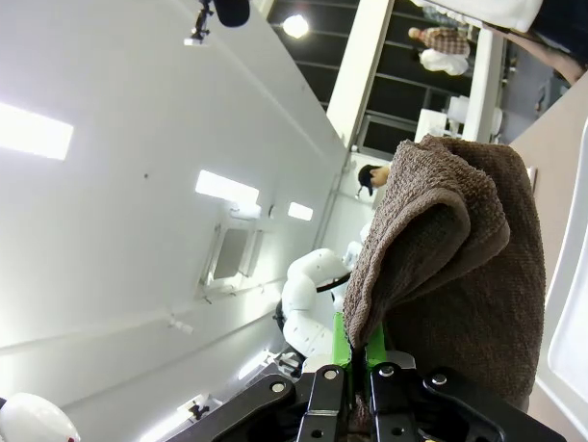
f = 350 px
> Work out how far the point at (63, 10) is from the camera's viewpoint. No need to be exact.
Estimated at 118 cm.
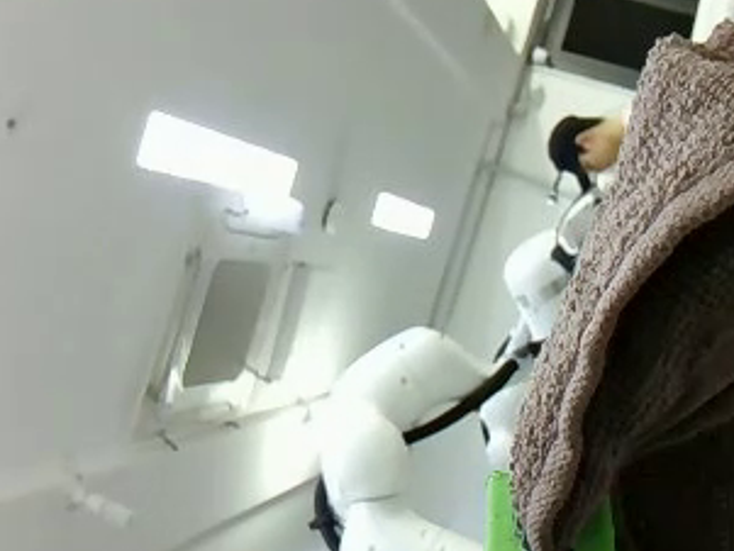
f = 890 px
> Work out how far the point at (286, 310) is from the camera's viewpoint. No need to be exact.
Estimated at 387 cm.
